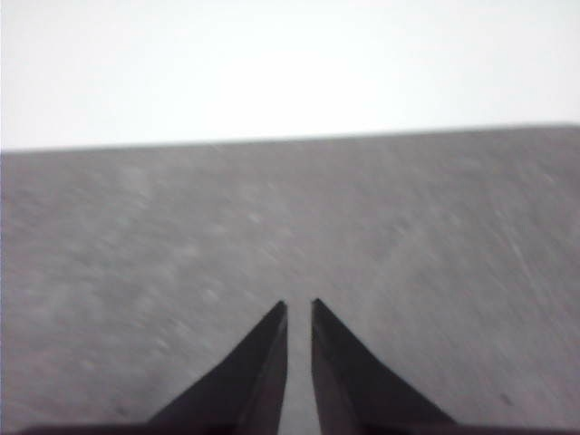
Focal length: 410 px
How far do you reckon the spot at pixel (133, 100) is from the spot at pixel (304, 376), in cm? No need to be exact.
About 57 cm.
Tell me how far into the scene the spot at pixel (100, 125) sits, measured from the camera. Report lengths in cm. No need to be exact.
About 71 cm.
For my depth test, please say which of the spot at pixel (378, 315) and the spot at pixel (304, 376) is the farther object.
The spot at pixel (378, 315).
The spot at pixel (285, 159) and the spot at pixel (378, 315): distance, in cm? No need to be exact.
About 36 cm.
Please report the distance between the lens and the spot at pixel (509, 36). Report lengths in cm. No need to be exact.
About 65 cm.
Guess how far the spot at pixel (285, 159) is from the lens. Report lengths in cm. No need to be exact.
About 65 cm.
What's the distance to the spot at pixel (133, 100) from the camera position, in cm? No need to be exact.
About 68 cm.
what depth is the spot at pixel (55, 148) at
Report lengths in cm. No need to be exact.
About 72 cm.
